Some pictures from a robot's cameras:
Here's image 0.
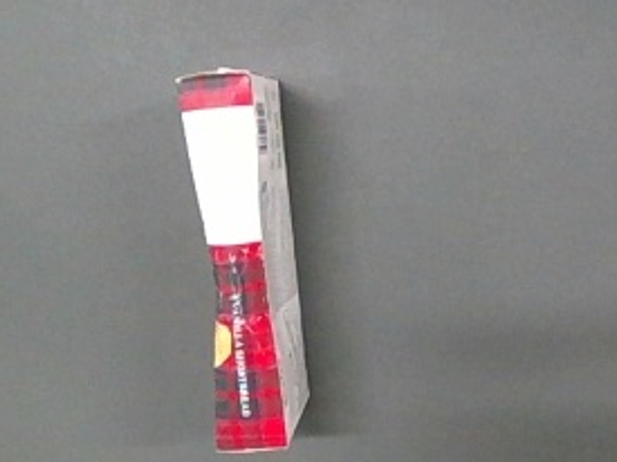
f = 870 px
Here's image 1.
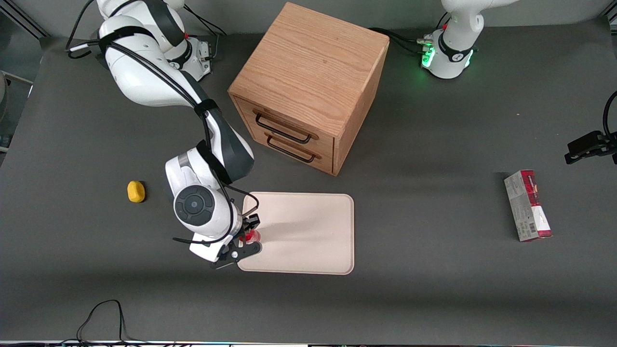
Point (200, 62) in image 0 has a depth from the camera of 54.0cm.
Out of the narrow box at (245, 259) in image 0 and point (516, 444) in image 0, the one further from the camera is point (516, 444) in image 0.
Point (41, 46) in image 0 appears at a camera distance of 54.6cm.
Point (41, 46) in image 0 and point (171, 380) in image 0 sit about 22.0cm from each other.
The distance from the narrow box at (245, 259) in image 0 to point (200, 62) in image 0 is 13.6cm.
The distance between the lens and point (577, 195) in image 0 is 52.0cm.
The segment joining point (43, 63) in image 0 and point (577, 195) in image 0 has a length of 33.3cm.
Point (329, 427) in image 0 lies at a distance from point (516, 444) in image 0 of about 12.3cm.
